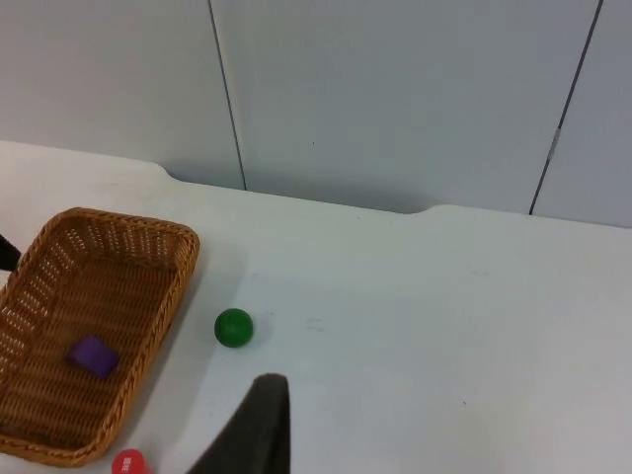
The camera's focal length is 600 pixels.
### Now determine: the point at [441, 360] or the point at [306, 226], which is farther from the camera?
The point at [306, 226].

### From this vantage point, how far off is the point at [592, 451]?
597 mm.

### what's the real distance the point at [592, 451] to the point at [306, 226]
422 mm.

